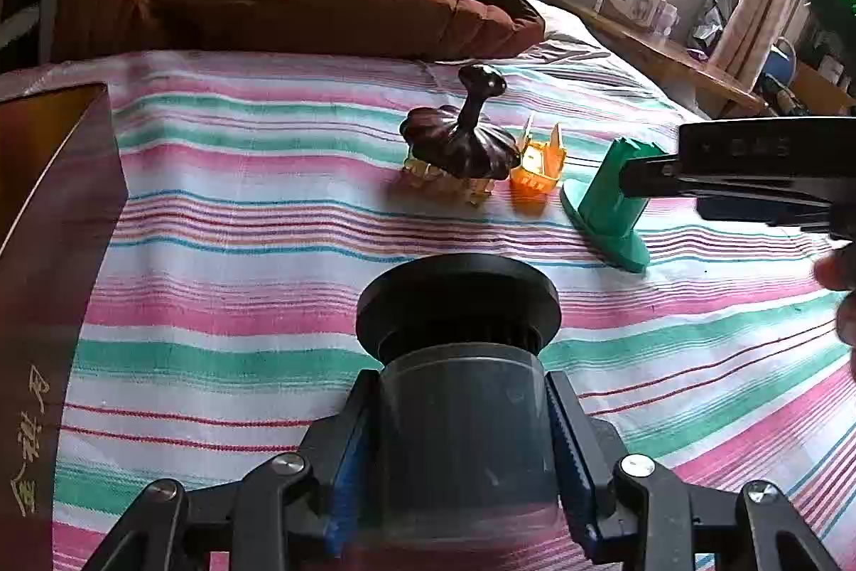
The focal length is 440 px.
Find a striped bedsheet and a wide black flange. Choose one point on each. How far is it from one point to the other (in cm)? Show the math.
Striped bedsheet: pixel (244, 266), depth ≈ 14.9 cm
Wide black flange: pixel (457, 302), depth ≈ 9.9 cm
Offset in the image plane ≈ 8.1 cm
Depth offset = 14.9 - 9.9 = 5.0 cm
Total distance = sqrt(offset in the image plane^2 + depth offset^2) = sqrt(8.1^2 + 5.0^2) = 9.5 cm
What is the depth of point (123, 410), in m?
0.09
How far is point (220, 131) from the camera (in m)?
0.21
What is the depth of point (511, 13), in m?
0.37
